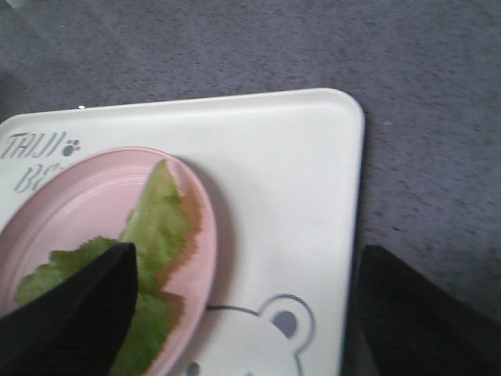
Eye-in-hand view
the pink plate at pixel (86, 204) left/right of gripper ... left
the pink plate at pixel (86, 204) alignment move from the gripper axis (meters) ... 0.139 to the left, 0.072 down
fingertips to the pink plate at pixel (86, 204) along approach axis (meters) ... 0.205
